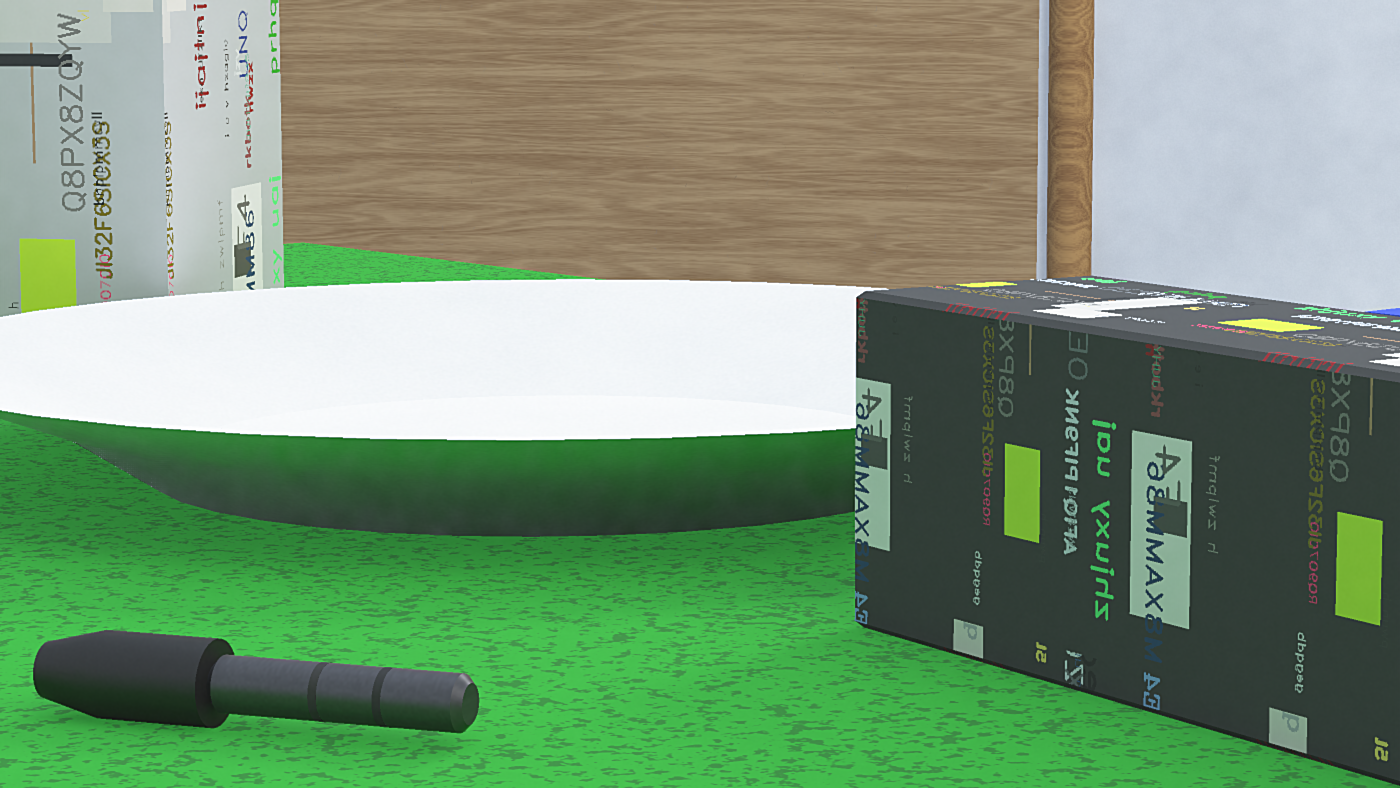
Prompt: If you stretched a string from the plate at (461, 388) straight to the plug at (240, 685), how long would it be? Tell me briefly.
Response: About 24.7 cm apart.

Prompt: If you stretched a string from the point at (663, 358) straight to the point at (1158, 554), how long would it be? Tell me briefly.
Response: About 25.5 cm apart.

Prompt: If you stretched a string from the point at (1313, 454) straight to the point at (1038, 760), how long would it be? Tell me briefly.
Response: About 4.2 cm apart.

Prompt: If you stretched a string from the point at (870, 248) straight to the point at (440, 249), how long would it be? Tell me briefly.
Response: About 51.9 cm apart.

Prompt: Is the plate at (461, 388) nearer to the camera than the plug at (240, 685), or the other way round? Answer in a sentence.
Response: That would be the plug.

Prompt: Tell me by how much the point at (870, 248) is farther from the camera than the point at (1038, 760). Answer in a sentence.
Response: It's 375.1 cm farther away.

